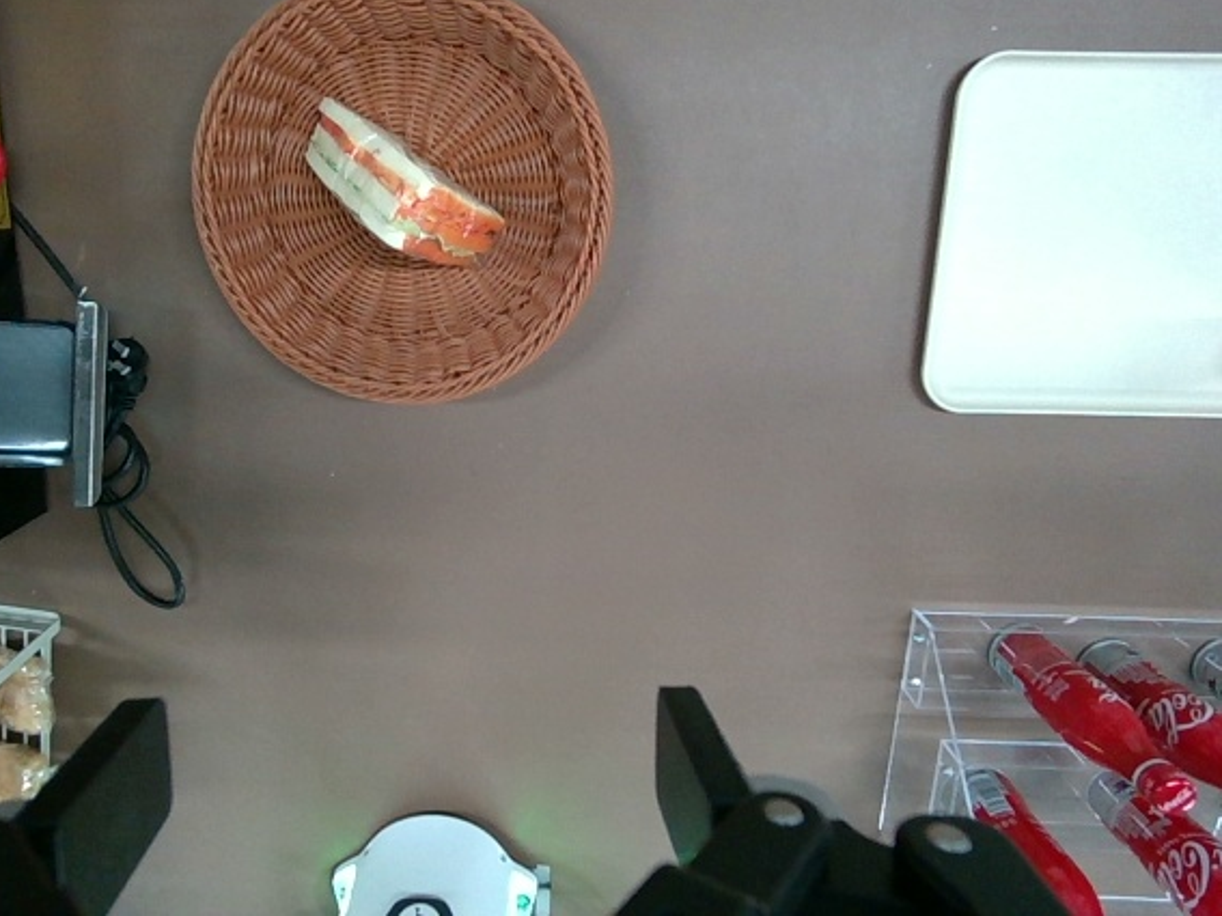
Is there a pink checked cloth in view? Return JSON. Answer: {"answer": false}
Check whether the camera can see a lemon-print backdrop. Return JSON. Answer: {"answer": false}
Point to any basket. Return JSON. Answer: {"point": [274, 270]}
